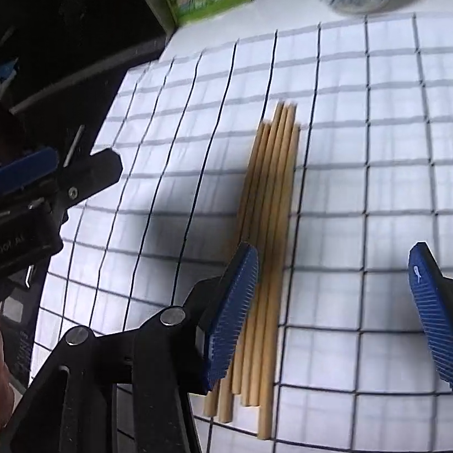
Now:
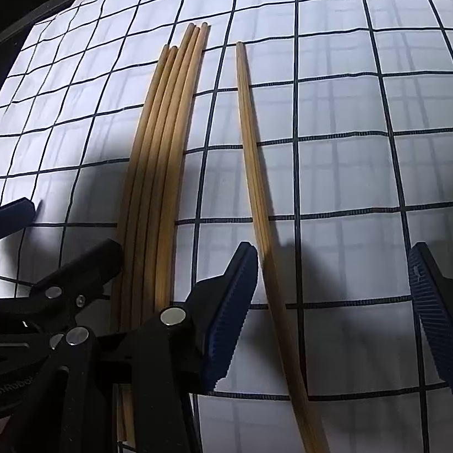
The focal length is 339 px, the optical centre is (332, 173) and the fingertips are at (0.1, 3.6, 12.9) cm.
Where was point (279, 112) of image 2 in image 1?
[354, 191]
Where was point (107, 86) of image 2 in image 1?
[210, 148]
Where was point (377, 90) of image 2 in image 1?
[427, 176]
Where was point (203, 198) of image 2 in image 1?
[296, 254]
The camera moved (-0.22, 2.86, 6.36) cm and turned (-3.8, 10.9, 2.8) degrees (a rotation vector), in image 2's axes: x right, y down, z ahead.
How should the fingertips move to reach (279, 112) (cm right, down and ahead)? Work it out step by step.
In image 1: (354, 191)
Lens distortion: small
Corrected for the turn = (354, 191) rotated by (3.8, -10.9, -2.8) degrees = (290, 169)
Shift in y = 169 - 112 = 57 px
Pixels from centre = 169 - 173 = -4 px
Depth = (focal length * move down - pixels from centre * move ahead) / shift = (339 * 2.86 - (-4) * 6.36) / 57 = (969.54 - (-25.44)) / 57 = 994.98 / 57 = 17.5 cm
Right of the camera = (x - centre x) * depth / focal length = (279 - 332) * 17.5 / 339 = -2.7 cm
Down from the camera = (y - centre y) * depth / focal length = (112 - 173) * 17.5 / 339 = -3.1 cm
From the fingertips = (right, down, depth) - fingertips = (-2.7, -3.1, 17.5) - (0.1, 3.6, 12.9) = (-2.8, -6.7, 4.6) cm
If I closed now, would that point be between the fingertips? no
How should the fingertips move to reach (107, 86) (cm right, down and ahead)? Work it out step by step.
In image 1: (210, 148)
Lens distortion: too large to triangulate
Depth: about 19.6 cm
Right of the camera: about -16.0 cm
Down from the camera: about -6.2 cm
From the fingertips = (right, down, depth) - fingertips = (-16.0, -6.2, 19.6) - (0.1, 3.6, 12.9) = (-16.1, -9.8, 6.7) cm
If I closed now, would that point be between the fingertips? no
